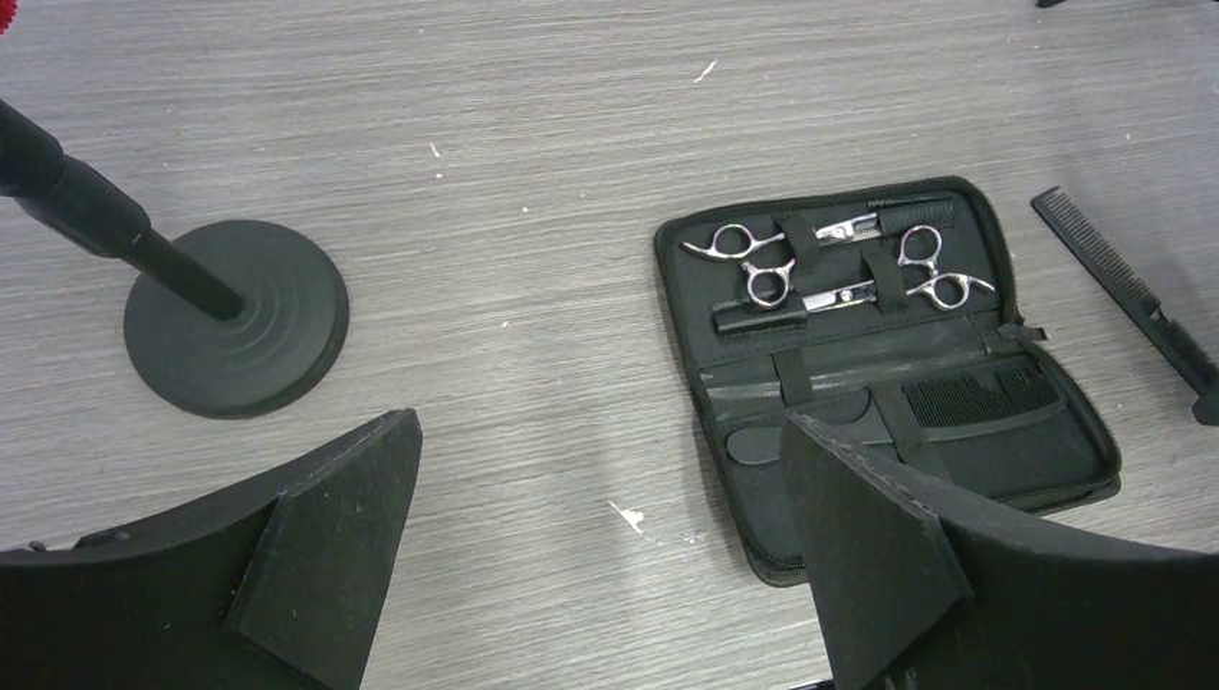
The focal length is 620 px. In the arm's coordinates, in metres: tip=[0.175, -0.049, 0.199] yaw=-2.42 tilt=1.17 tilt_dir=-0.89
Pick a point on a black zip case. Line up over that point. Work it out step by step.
Black zip case: at (937, 384)
Spot straight below the gripper: (563, 486)
Offset right in the picture ~ 0.215 m
Offset up in the picture ~ 0.058 m
Picture right, in the arm's axes = (cos(yaw), sin(yaw)) = (cos(-2.42), sin(-2.42)) = (-0.751, -0.661)
Picture up, in the arm's axes = (-sin(yaw), cos(yaw)) = (0.661, -0.751)
Move = offset right * picture right + offset up * picture up = 0.215 * (-0.751, -0.661) + 0.058 * (0.661, -0.751) = (-0.123, -0.186) m
Target = tip + move = (0.175, -0.049) + (-0.123, -0.186) = (0.052, -0.235) m
Length of the move = sqrt((-0.123)**2 + (-0.186)**2) = 0.223 m
Already lined up (within 0.02 m)? 0.223 >= 0.02, so no
